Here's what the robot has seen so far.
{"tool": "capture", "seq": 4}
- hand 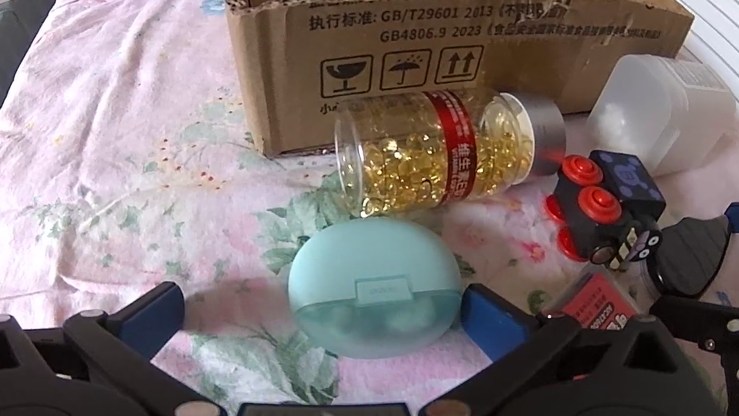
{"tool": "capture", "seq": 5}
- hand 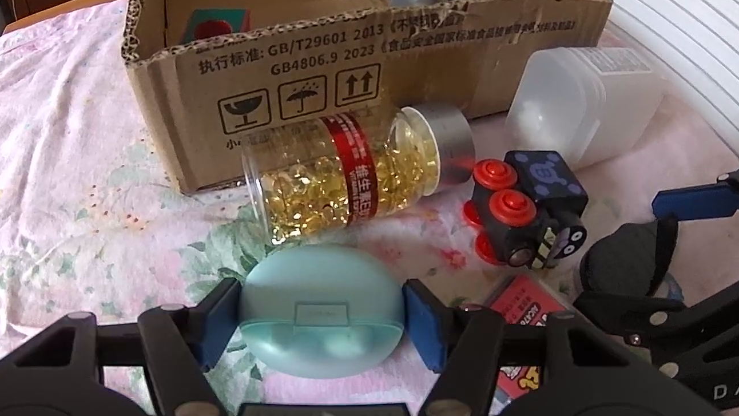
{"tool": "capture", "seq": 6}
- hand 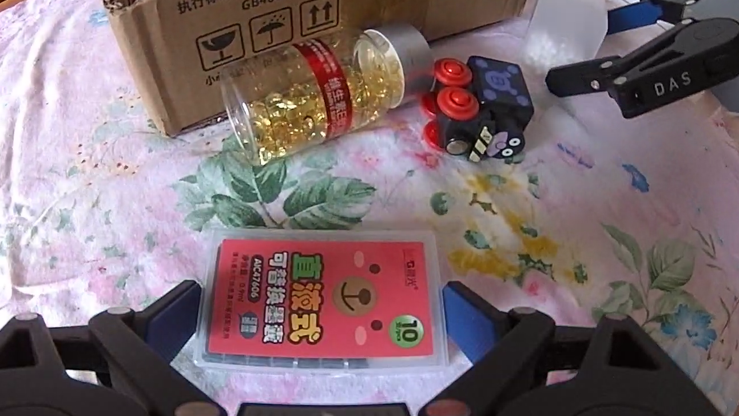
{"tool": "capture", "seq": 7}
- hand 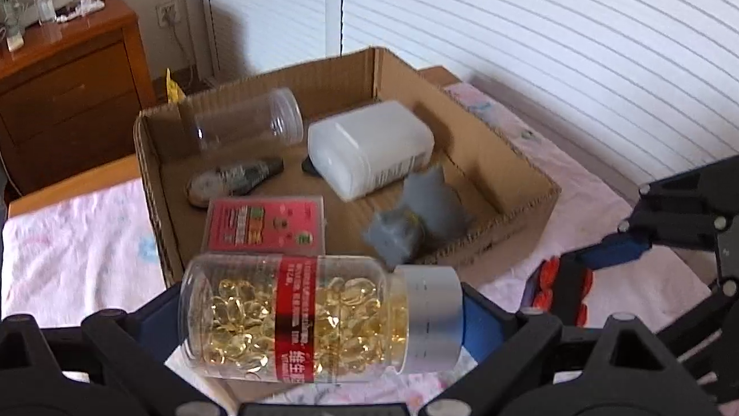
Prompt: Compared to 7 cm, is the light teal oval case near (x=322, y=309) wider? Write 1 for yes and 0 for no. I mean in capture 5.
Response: 0

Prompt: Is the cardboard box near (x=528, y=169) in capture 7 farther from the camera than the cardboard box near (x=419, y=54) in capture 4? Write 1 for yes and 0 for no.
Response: 1

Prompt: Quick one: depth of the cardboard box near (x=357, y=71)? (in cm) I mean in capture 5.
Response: 16.8

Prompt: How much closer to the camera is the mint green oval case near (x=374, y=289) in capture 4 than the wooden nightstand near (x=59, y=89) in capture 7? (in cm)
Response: 76.5

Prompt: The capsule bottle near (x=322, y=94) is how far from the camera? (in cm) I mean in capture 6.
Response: 16.6

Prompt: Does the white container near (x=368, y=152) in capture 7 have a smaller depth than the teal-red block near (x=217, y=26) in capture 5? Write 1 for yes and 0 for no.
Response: 0

